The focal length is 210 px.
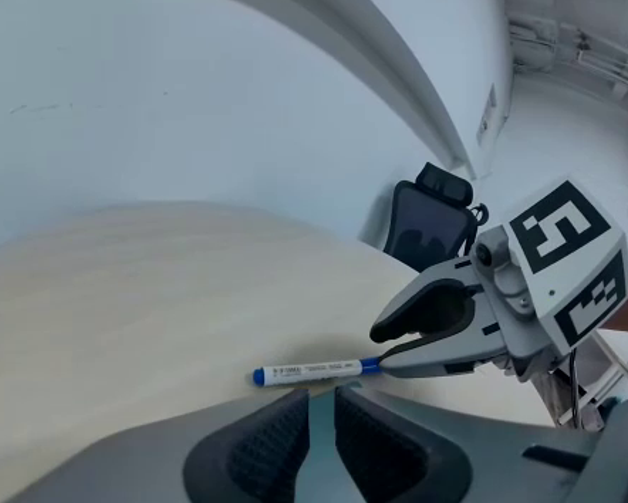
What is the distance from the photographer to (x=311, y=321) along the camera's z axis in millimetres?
275

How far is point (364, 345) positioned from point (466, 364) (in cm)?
14.7

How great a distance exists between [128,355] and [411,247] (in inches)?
54.78

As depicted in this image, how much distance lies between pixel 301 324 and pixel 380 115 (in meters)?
1.161

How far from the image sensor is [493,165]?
2.338 metres

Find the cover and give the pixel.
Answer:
(326, 493)

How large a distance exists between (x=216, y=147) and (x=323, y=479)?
77.1 cm

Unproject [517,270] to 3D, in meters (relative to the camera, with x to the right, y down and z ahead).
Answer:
(0.141, 0.008, 0.114)

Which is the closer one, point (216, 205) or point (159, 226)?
point (159, 226)

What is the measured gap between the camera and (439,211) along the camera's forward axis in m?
1.253

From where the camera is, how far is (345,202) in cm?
116.0

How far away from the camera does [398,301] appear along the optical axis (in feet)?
0.614

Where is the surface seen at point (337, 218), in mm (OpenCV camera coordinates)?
(126, -184, 1172)

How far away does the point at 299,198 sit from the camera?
932 millimetres

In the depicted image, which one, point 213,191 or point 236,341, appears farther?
point 213,191

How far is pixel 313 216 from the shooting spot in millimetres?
1041

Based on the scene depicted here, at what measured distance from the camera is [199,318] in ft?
0.744

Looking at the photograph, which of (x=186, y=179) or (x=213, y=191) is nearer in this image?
(x=186, y=179)
